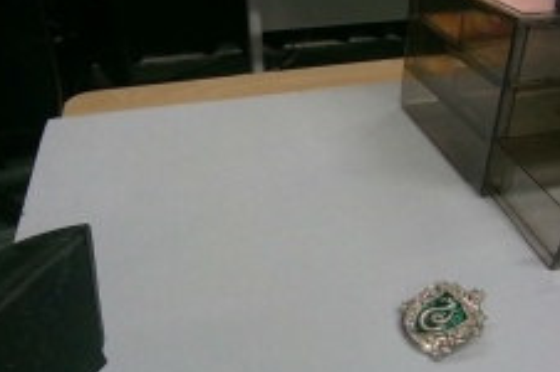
Operator: Width of the silver crest badge @ [444, 318] please.
Robot: 0.038 m
Operator: how far away is the silver crest badge @ [444, 318] from the camera in this shot
Robot: 0.238 m
